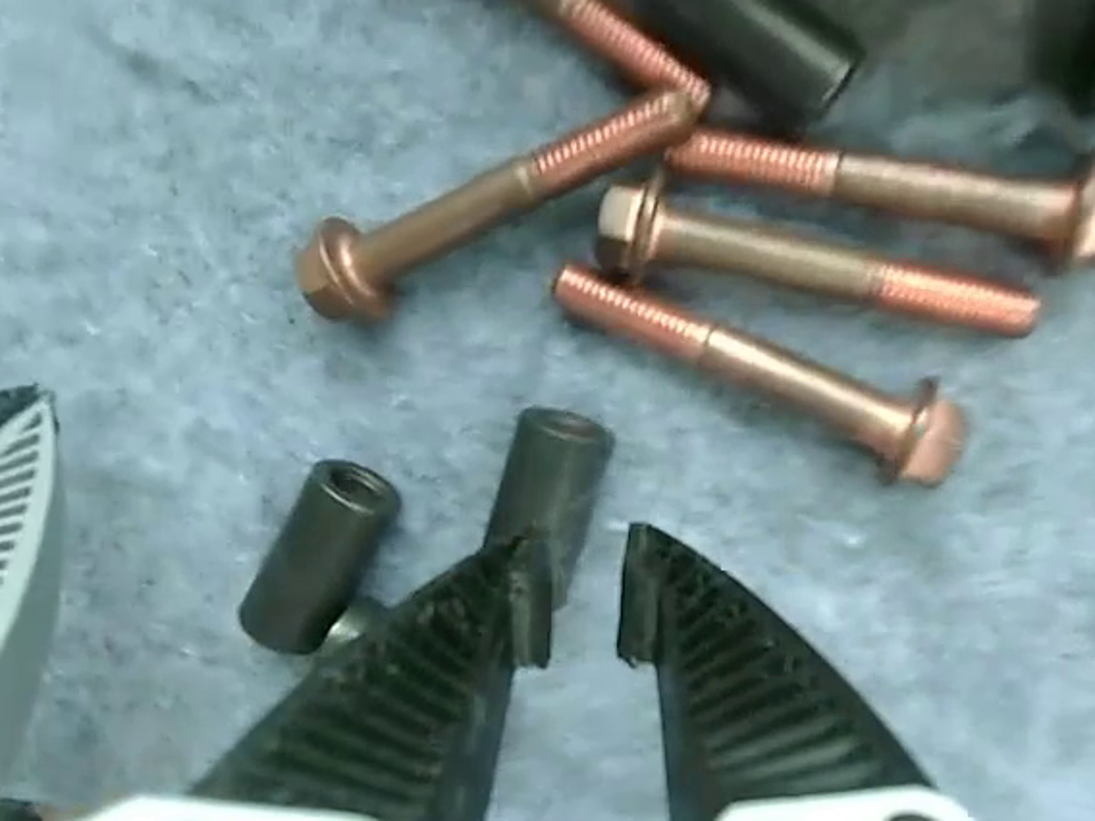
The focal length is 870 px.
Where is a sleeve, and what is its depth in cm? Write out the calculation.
Position in the image: (550, 478)
Edge pixels: (498, 492), (591, 519)
Size in the image = √((591 - 498)² + (519 - 492)²) = 97 px
Physical size ≈ 1.8 cm
Depth = focal length · physical size / size in the image = 870 · 1.8 / 97 = 16.1 cm
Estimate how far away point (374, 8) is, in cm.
16.1
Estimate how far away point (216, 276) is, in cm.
17.2
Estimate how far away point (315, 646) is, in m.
0.165
